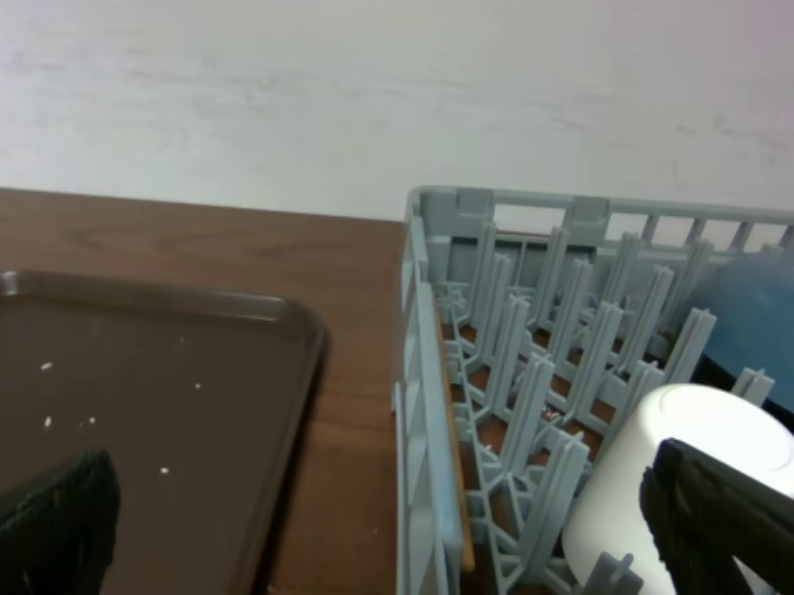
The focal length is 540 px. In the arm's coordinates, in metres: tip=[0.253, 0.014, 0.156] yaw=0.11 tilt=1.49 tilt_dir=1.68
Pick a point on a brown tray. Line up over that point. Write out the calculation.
Brown tray: pixel (184, 364)
Going straight down, the gripper lands: below the picture
Gap right in the picture ≈ -0.126 m
Gap up in the picture ≈ 0.235 m
Picture right, in the arm's axes = (cos(yaw), sin(yaw)) = (cos(0.11), sin(0.11)) = (0.994, 0.110)
Picture up, in the arm's axes = (-sin(yaw), cos(yaw)) = (-0.110, 0.994)
Move = gap right * picture right + gap up * picture up = -0.126 * (0.994, 0.110) + 0.235 * (-0.110, 0.994) = (-0.151, 0.220) m
Goal = tip + move = (0.253, 0.014) + (-0.151, 0.220) = (0.102, 0.234) m
Length of the move = sqrt((-0.151)^2 + 0.220^2) = 0.267 m
Lined up before the move (within 0.02 m)? 0.267 >= 0.02, so no
